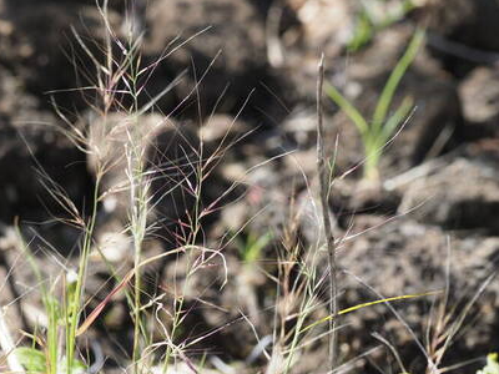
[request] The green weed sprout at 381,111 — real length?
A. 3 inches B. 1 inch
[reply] A. 3 inches
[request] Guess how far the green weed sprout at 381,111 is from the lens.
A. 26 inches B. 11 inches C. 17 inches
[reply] A. 26 inches
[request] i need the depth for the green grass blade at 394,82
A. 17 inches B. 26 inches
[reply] B. 26 inches
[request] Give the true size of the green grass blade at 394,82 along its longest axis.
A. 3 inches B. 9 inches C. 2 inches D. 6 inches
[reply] C. 2 inches
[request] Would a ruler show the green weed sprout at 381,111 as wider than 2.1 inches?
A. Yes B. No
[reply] B. No
